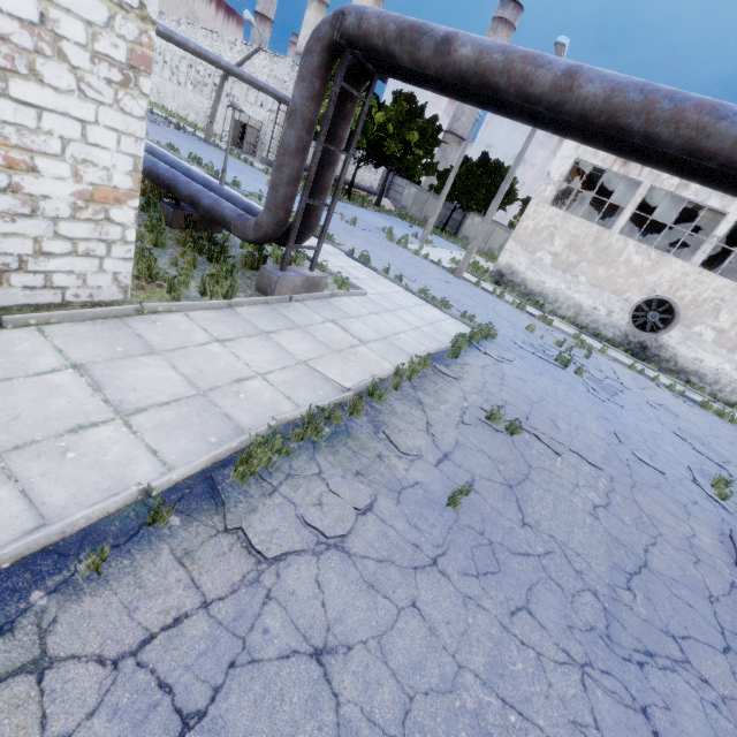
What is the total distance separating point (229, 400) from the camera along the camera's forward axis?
4934 mm

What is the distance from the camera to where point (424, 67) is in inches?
227

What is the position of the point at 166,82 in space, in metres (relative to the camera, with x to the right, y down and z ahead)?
(-20.48, -29.00, 37.34)

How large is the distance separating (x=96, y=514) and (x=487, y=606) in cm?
377

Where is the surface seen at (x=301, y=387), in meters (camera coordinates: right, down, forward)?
(-1.07, 0.30, 5.83)

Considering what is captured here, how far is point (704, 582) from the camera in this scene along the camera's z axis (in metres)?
5.63

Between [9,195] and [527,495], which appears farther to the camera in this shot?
[527,495]

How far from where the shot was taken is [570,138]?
590 centimetres

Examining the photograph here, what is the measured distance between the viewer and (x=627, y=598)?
4699mm

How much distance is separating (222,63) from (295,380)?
27.8 metres

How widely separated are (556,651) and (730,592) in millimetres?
4239

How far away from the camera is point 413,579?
3.74 metres

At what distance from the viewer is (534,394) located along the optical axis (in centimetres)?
973

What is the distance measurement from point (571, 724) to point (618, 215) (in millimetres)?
26542

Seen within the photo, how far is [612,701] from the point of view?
11.4 ft

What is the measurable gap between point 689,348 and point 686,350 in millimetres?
153

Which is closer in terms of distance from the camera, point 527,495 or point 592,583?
point 592,583

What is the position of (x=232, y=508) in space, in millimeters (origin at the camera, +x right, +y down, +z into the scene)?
(-1315, 1348, 3551)

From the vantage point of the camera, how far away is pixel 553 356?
1382cm

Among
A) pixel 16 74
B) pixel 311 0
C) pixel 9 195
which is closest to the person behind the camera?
pixel 16 74

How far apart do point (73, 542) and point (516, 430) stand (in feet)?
21.9

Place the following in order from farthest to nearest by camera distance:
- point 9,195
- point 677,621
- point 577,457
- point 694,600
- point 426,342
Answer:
point 426,342 > point 577,457 > point 694,600 > point 677,621 > point 9,195

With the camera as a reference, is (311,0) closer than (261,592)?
No
